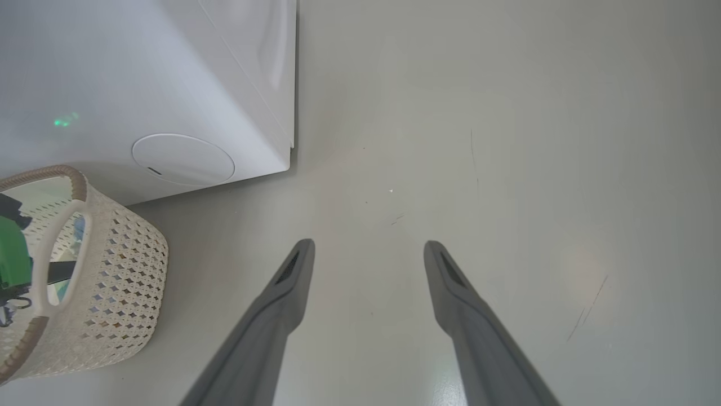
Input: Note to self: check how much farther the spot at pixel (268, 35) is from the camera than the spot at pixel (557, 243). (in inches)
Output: 2.9
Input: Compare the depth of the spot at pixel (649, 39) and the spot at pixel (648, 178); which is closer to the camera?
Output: spot at pixel (648, 178)
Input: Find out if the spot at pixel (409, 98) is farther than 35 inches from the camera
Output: nope
